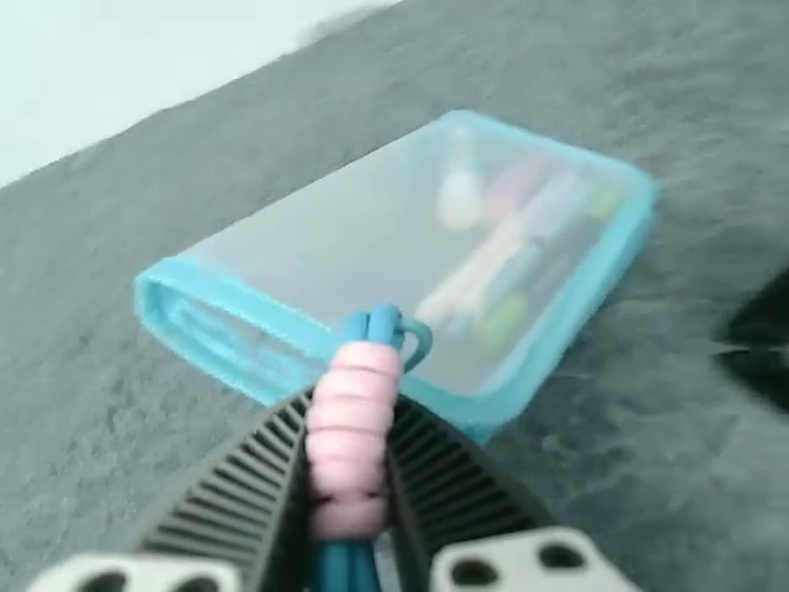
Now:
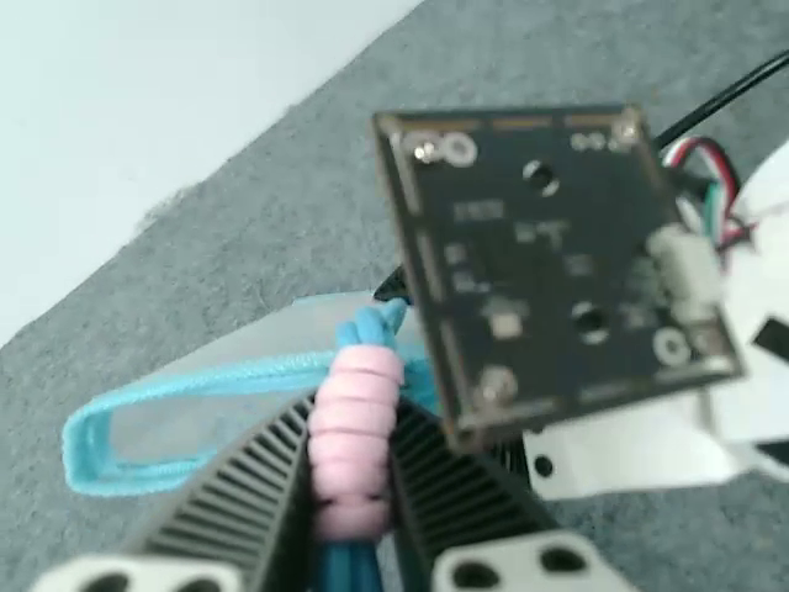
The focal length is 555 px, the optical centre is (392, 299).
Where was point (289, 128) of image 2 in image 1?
out of view
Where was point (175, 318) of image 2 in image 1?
[313, 152]
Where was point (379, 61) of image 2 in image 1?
out of view
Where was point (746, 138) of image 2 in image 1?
out of view
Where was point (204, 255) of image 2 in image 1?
[365, 91]
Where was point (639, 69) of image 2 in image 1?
out of view
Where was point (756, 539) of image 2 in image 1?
out of view
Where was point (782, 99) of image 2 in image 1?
out of view
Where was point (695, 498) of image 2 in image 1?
out of view
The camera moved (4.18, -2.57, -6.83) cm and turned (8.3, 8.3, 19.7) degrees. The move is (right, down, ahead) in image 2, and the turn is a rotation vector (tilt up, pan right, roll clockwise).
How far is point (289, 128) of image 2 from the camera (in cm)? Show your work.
Match in image 1: out of view, so can't triangulate
Depth by eye: about 46.5 cm
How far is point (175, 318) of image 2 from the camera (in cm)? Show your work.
Match in image 1: (313, 152)
Lens distortion: small
With the camera's turn undone = (313, 152) rotated by (-8.3, -8.3, -19.7) degrees = (200, 279)
Disparity in y = 279 - 318 = -39 px
Pixels from centre = 279 - 299 = -20 px
Depth = (focal length * move down - pixels from centre * move ahead) / disparity = (555 * (-2.57) - (-20) * (-6.83)) / (-39) = (-1426.35 - 136.6) / (-39) = -1562.95 / (-39) = 40.1 cm
